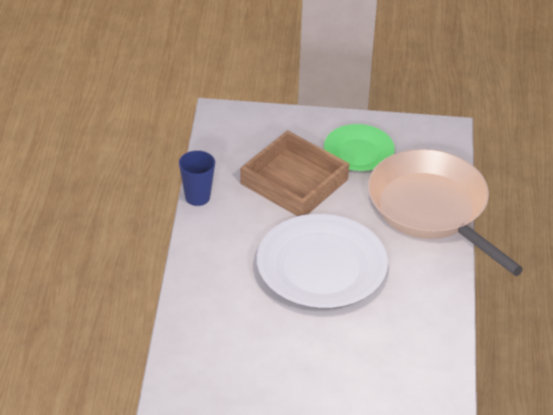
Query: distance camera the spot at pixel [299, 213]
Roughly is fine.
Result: 3.0 metres
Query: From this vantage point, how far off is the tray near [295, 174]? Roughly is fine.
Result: 3.1 metres
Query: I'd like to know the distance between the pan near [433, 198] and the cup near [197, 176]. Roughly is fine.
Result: 0.5 metres
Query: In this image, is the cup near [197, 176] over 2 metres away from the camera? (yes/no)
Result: yes
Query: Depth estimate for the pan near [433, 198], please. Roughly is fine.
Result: 3.1 metres
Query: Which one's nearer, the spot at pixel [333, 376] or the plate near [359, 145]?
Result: the spot at pixel [333, 376]
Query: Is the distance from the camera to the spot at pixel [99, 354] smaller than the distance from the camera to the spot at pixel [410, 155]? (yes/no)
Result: no
